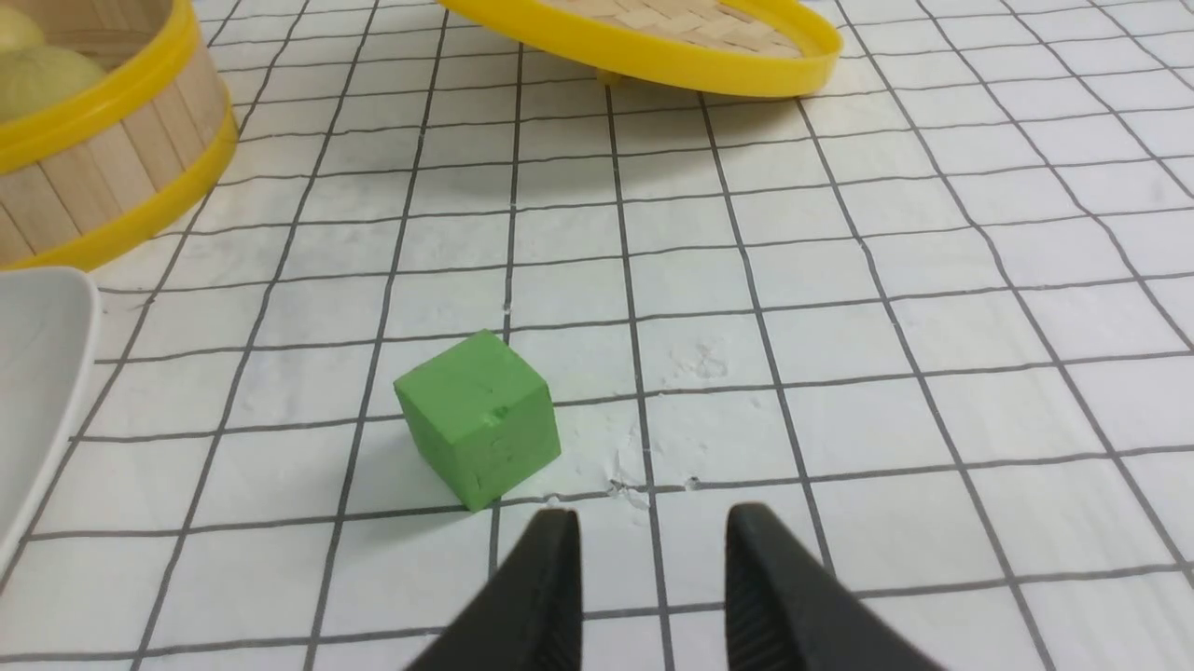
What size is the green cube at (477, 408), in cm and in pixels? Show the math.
Actual span ≈ 4.7 cm
Edge pixels: (441, 353), (523, 479)
Span in pixels = √((523 − 441)² + (479 − 353)²) = 150 px
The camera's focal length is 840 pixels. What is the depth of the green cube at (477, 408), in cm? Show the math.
Depth = focal length × actual span / span in pixels = 840 × 4.7 / 150 = 26.3 cm
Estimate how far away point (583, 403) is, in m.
0.29
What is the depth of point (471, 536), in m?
0.25
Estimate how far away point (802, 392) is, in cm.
28.8
